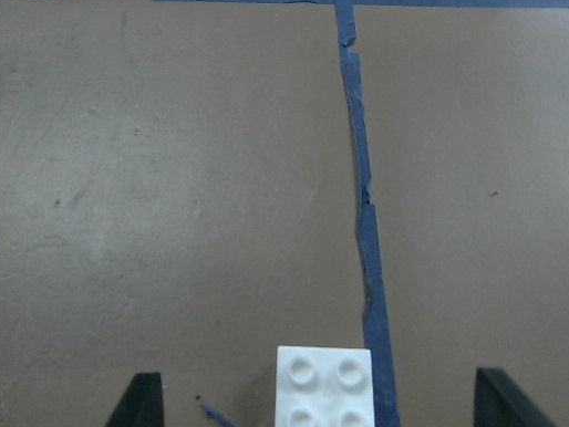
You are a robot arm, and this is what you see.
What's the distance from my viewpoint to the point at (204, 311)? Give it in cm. 20.2 cm
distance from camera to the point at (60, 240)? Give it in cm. 21.3 cm
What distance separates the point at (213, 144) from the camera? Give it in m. 0.238 m
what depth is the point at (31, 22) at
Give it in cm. 26.9 cm
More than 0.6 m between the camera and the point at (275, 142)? no
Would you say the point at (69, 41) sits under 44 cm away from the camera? yes
